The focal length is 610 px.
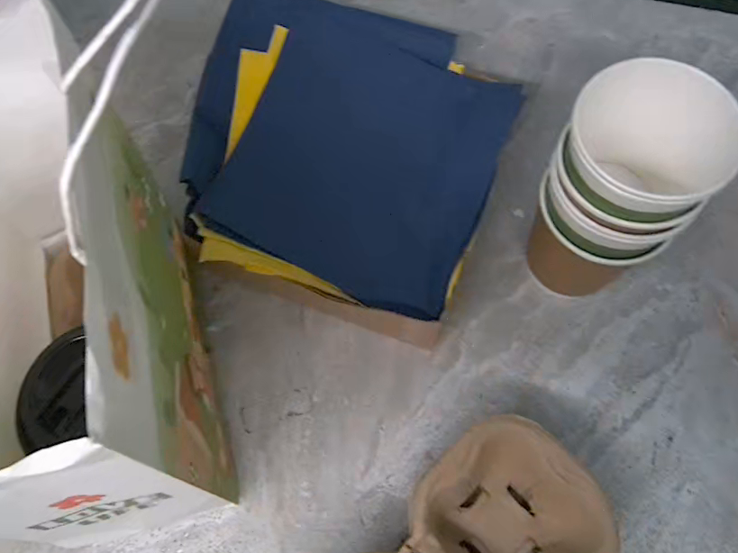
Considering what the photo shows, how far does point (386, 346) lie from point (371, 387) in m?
0.03

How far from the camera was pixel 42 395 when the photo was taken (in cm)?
32.1

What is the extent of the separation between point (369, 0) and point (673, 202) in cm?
38.6

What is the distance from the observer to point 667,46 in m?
0.61

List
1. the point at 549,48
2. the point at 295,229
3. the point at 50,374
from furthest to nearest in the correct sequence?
the point at 549,48
the point at 295,229
the point at 50,374

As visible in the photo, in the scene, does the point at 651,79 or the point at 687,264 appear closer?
the point at 651,79

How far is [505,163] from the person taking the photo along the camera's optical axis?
21.67 inches

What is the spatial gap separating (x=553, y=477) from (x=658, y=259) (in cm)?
21.1

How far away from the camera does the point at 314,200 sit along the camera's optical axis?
48.0cm

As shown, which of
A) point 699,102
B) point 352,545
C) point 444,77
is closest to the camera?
point 699,102

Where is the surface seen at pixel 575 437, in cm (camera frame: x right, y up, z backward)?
(14.2, -10.7, -46.6)

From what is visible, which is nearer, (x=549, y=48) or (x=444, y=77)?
(x=444, y=77)

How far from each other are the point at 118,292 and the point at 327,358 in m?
0.24

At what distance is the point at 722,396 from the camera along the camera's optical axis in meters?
0.48

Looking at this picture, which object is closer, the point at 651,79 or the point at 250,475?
the point at 651,79

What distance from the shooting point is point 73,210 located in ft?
0.72

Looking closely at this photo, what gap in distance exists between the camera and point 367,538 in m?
0.43

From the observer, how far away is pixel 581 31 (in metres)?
0.61

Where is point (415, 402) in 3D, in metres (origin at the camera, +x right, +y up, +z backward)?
(0.031, -0.087, -0.468)

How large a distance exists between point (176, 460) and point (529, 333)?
302 millimetres

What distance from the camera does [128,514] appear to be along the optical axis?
0.33 meters

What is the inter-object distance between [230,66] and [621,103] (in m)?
0.30

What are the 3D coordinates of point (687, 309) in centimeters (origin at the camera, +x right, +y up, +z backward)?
(23.6, -2.2, -50.7)
